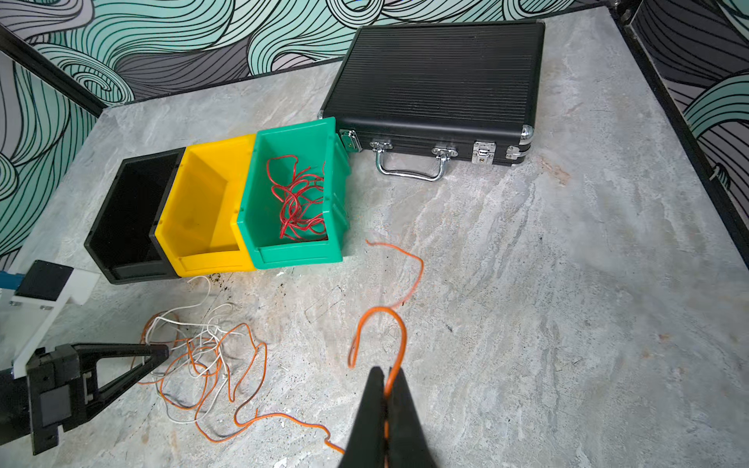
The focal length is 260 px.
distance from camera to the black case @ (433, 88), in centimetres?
I'd estimate 36.4 cm.
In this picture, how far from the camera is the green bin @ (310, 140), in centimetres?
Depth: 38.2 cm.
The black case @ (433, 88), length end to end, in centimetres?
It's 28.5 cm long.
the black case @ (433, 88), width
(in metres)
I'd estimate 0.204 m.
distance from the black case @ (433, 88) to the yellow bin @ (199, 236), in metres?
Around 0.398 m.
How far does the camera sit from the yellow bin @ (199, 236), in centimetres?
It's 39.6 cm away.
